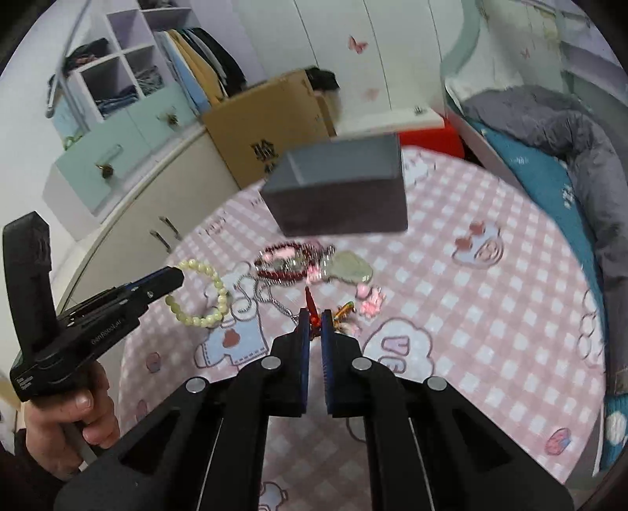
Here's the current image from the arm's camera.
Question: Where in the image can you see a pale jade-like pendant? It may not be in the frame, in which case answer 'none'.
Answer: (x=349, y=266)

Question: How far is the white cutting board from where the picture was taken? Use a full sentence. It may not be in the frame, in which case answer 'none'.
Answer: none

